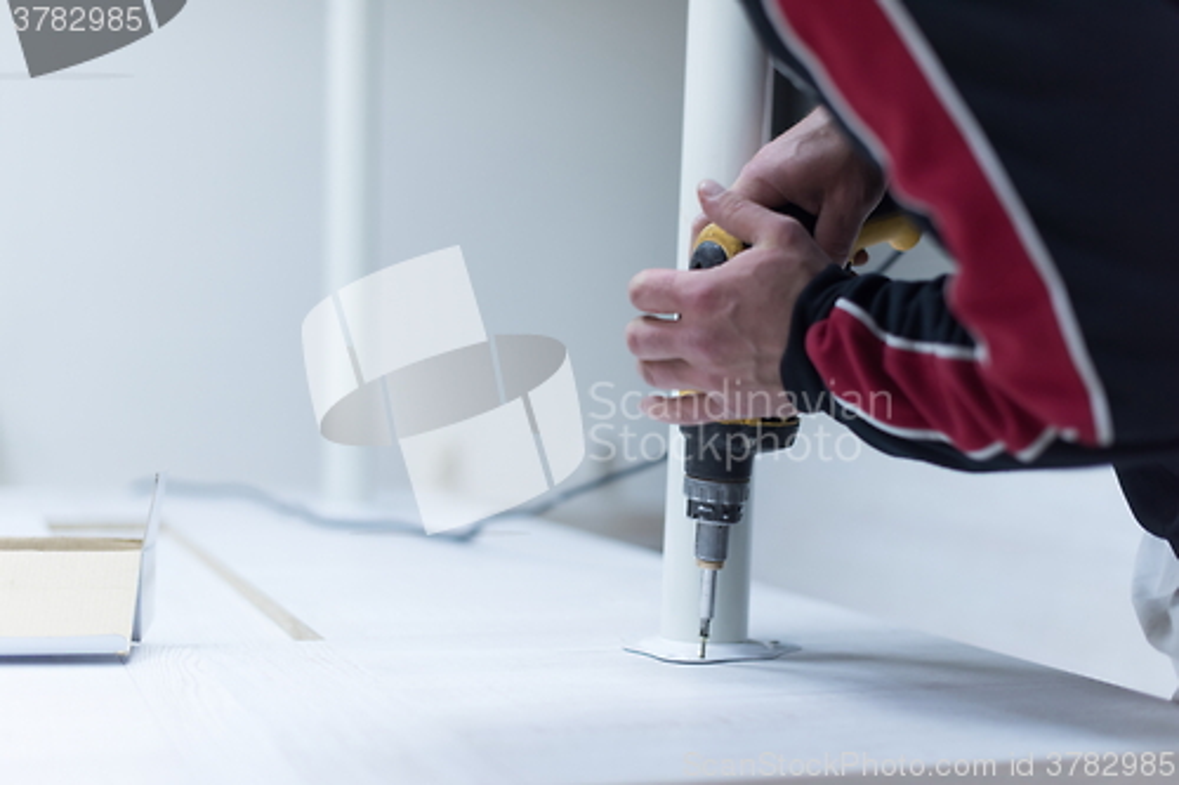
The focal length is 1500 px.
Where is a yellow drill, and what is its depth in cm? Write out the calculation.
Pixel: (743, 437)
Edge pixels: (701, 658), (814, 220)
Span in pixels = √((814 − 701)² + (658 − 220)²) = 452 px
Real span ≈ 26.4 cm
Distance from the camera = focal length × real span ÷ span in pixels = 1500 × 26.4 ÷ 452 = 87.6 cm
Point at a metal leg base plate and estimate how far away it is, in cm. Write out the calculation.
Pixel: (713, 651)
Edge pixels: (623, 649), (798, 649)
Span in pixels = 798 − 623 = 175 px
Real span ≈ 10.8 cm
Distance from the camera = focal length × real span ÷ span in pixels = 1500 × 10.8 ÷ 175 = 92.6 cm
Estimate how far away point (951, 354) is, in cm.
68.7
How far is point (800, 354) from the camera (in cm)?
76.0
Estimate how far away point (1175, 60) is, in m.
0.687
